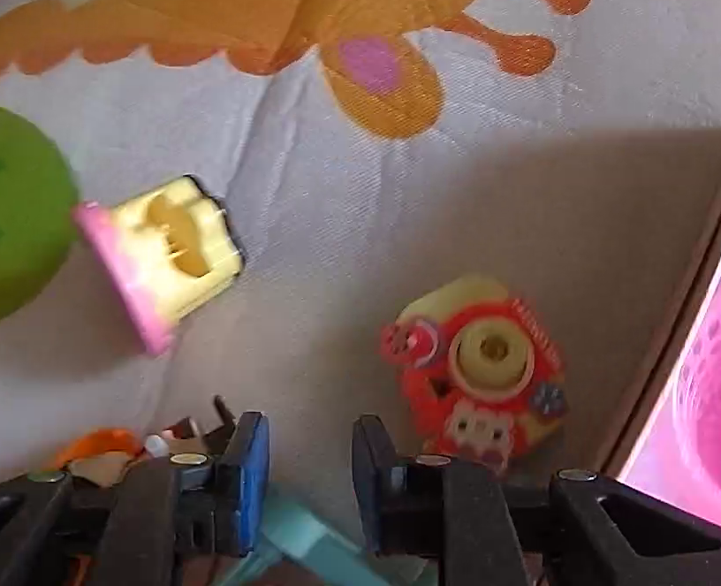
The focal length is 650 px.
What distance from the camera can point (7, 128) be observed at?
28.0 cm

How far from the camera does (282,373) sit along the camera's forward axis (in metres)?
0.213

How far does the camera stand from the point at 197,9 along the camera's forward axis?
0.966 ft

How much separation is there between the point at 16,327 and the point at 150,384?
0.066 metres

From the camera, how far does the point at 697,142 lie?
0.229m

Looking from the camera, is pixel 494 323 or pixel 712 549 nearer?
pixel 712 549

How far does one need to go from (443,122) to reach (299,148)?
0.185ft

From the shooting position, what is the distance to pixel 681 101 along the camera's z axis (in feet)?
0.784

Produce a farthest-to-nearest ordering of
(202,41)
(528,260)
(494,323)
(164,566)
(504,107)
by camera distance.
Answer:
(202,41), (504,107), (528,260), (494,323), (164,566)

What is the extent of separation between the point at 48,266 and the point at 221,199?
0.250 ft

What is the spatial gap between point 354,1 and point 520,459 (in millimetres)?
211

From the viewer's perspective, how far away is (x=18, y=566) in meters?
0.062

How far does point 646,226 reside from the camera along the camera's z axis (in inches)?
8.57

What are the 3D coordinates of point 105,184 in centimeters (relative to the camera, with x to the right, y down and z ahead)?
(-10.5, -4.5, 25.6)

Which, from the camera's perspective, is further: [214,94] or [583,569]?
[214,94]

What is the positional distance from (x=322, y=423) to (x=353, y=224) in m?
0.072

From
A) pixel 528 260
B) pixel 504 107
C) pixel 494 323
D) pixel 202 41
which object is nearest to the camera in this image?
pixel 494 323

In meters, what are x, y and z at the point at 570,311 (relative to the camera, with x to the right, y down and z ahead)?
(0.069, 0.006, 0.209)

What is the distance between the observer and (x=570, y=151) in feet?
0.769

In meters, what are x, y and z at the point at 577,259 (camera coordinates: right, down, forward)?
(0.074, -0.011, 0.216)

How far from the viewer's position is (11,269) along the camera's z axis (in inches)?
9.64

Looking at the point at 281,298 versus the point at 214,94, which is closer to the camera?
the point at 281,298

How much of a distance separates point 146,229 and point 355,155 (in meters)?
0.088
